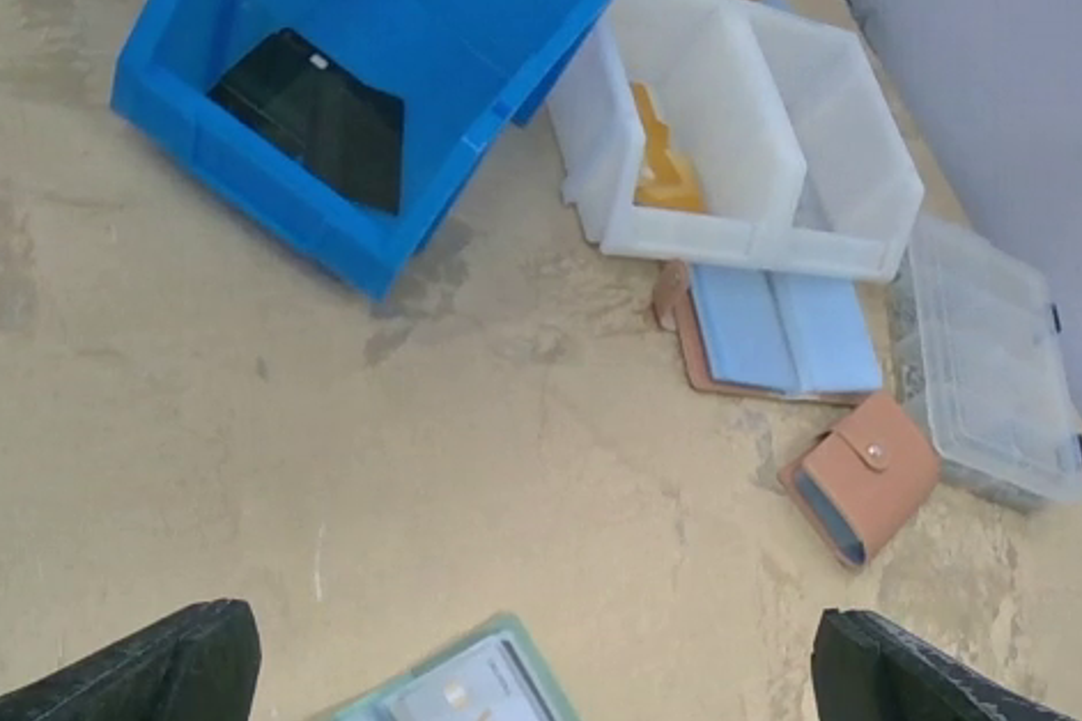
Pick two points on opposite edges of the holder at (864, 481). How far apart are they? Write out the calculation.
Actual span ≈ 7.5 cm
Edge pixels: (825, 435), (906, 522)
Span in the image = sqrt((906 - 825)^2 + (522 - 435)^2) = 119 px
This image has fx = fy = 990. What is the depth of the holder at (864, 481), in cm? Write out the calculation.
Depth = focal length * actual span / span in the image = 990 * 7.5 / 119 = 62.4 cm
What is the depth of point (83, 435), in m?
0.414
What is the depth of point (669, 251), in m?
0.589
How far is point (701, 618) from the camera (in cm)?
53.2
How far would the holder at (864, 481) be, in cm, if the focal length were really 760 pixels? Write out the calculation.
Depth = focal length * actual span / span in the image = 760 * 7.5 / 119 = 47.9 cm
